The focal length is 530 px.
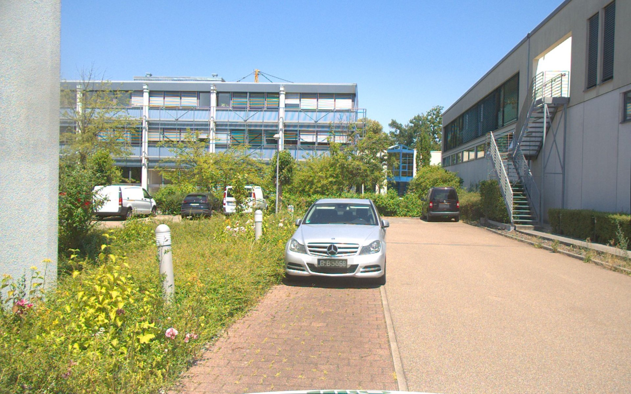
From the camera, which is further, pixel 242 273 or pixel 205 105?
pixel 205 105

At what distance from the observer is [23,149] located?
9.24 m

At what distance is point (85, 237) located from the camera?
16710mm

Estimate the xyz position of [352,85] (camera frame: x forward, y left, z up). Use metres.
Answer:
(44.92, -2.68, 8.72)

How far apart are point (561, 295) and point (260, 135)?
45148 millimetres

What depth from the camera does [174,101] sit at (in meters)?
46.5

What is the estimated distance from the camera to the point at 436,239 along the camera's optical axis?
62.1ft

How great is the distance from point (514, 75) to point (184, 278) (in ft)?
92.4

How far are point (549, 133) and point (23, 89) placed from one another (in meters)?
21.9

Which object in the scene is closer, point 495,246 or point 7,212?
point 7,212

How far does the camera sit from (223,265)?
7.53 metres

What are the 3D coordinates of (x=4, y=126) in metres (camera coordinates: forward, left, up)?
(8.75, 5.22, 1.05)

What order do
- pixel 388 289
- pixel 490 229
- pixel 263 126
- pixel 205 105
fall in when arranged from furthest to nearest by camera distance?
pixel 205 105 > pixel 263 126 > pixel 490 229 > pixel 388 289

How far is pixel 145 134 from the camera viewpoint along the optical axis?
46.2 metres

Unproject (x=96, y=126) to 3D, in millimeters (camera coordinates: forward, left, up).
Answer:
(38236, 16180, 4649)

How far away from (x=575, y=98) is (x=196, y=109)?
33.0 meters

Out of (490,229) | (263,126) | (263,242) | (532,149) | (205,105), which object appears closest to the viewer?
(263,242)

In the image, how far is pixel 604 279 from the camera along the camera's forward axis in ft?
34.2

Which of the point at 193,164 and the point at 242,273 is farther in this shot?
the point at 193,164

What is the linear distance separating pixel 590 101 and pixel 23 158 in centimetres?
1902

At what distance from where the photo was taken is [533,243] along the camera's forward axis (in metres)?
17.8

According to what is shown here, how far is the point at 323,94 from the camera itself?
149 ft

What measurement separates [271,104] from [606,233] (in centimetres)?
3959
